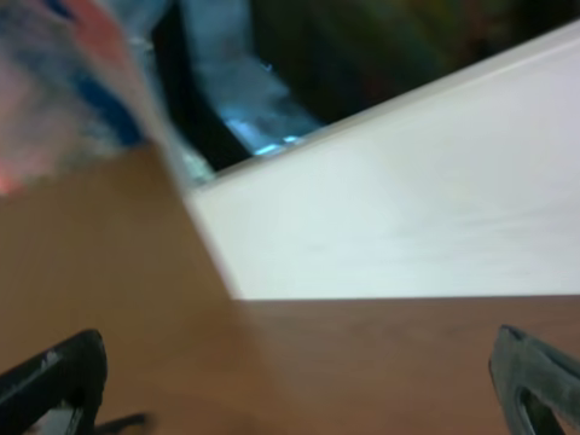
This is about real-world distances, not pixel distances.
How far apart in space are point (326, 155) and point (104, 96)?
0.665 metres

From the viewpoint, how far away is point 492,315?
2.008 feet

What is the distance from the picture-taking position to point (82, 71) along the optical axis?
100.9 cm

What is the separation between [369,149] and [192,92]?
750mm

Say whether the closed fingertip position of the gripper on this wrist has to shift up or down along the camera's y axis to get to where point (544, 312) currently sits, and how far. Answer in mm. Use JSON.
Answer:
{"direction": "down", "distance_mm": 105}

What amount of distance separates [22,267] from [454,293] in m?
0.939

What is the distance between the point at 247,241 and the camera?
3.407 feet

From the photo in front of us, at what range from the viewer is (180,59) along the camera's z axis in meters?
1.208

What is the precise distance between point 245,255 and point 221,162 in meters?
0.283

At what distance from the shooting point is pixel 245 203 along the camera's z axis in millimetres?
976

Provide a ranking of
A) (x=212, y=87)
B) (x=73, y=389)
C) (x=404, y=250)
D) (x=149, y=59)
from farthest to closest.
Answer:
(x=212, y=87) > (x=149, y=59) > (x=404, y=250) > (x=73, y=389)

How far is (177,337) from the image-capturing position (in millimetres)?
1088

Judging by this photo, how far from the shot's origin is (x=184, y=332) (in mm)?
1101

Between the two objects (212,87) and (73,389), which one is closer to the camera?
(73,389)

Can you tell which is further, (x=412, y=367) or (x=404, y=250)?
(x=404, y=250)

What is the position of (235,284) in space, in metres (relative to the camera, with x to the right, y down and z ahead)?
(-0.164, 0.201, 1.177)

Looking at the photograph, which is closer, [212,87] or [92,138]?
[92,138]

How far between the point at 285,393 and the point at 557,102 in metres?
0.596

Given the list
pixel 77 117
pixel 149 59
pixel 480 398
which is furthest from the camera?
pixel 149 59

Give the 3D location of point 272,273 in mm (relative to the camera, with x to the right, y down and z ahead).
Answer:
(-46, 148, 1033)

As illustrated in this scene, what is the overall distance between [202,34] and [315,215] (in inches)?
28.47

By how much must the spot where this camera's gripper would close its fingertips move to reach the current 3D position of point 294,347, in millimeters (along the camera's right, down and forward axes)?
(8, 231, 705)

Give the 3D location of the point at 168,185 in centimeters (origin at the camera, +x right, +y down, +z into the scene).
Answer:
(-34.7, -9.2, 112.6)

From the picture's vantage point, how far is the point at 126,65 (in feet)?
3.510

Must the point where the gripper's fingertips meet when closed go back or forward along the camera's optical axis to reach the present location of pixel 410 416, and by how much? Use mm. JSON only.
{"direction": "forward", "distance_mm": 412}

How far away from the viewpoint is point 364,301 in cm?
84.0

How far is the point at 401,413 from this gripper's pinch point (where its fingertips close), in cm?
49.9
